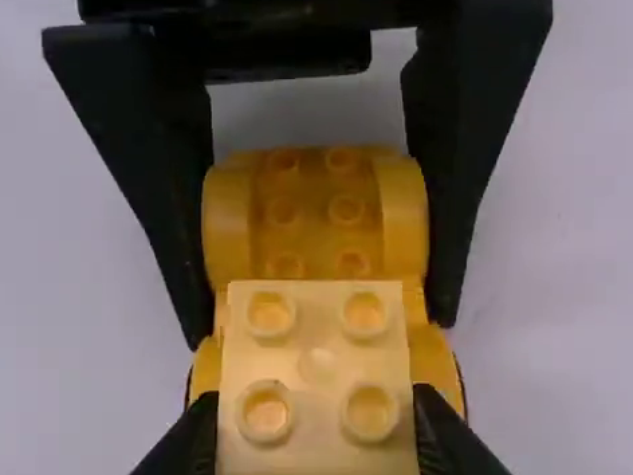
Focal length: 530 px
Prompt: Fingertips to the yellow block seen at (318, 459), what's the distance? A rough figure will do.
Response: roughly 0.01 metres

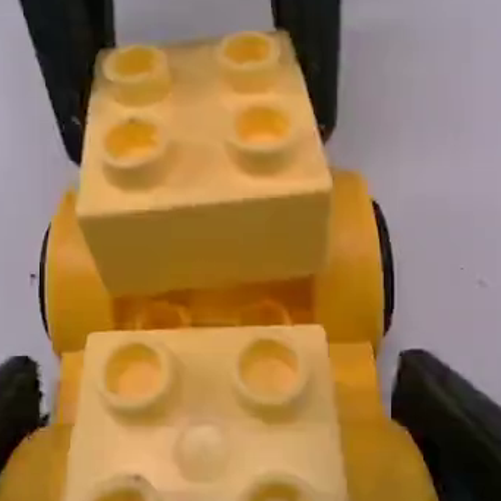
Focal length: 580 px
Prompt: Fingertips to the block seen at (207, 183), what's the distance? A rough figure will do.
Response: roughly 0.04 metres

